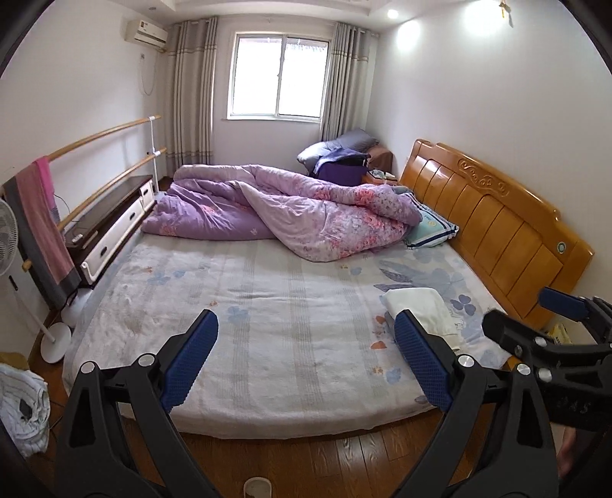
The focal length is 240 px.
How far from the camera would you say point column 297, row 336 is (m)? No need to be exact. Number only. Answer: 0.69
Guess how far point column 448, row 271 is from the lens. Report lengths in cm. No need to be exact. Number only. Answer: 106
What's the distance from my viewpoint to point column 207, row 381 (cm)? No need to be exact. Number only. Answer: 52
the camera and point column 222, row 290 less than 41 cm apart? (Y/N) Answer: N
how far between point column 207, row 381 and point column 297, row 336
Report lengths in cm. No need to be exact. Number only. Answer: 31
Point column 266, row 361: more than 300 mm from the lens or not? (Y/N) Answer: Y
